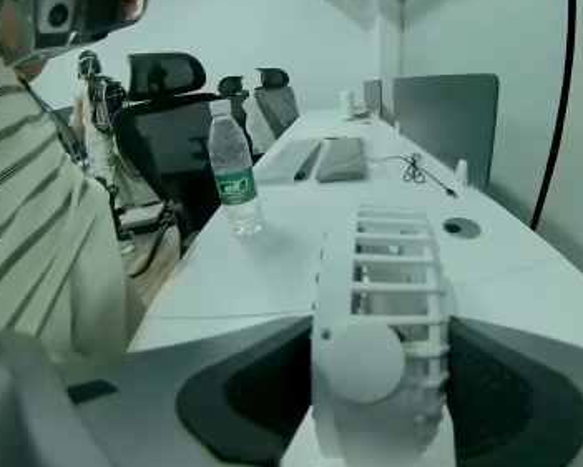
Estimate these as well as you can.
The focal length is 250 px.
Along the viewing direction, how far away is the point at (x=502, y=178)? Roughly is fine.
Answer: around 0.64 meters
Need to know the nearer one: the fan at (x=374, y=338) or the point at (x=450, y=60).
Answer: the fan at (x=374, y=338)
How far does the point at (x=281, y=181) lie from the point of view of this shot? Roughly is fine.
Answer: around 0.66 meters
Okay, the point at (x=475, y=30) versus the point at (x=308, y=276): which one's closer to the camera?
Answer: the point at (x=308, y=276)
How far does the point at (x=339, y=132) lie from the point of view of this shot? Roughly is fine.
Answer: around 1.16 meters
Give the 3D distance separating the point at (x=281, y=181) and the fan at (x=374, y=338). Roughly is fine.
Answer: around 0.62 meters
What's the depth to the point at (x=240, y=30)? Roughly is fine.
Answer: around 2.47 meters
